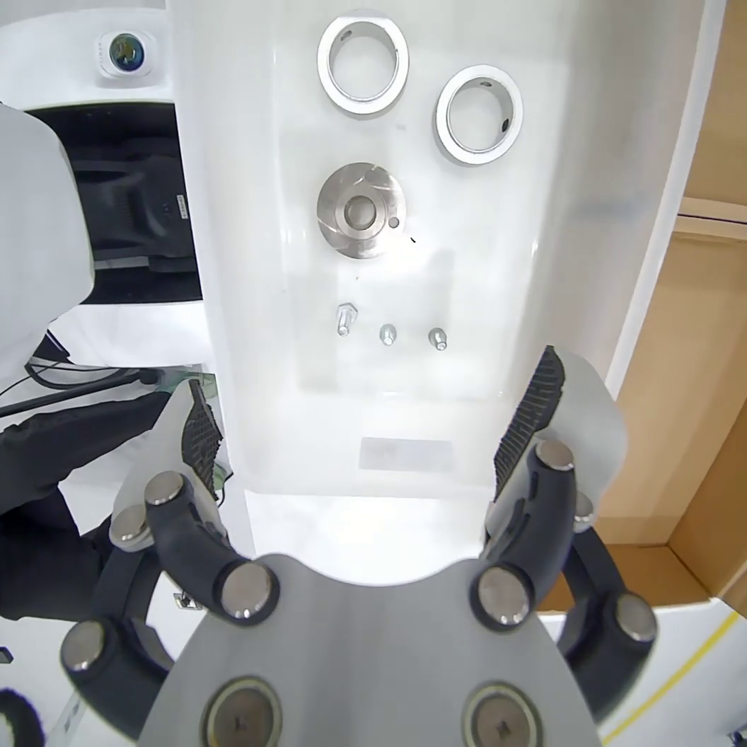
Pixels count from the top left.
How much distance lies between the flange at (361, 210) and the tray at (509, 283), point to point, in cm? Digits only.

11.4

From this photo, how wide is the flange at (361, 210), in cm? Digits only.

5.5

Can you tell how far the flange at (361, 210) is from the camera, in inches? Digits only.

7.9

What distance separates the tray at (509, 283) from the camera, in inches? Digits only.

9.2

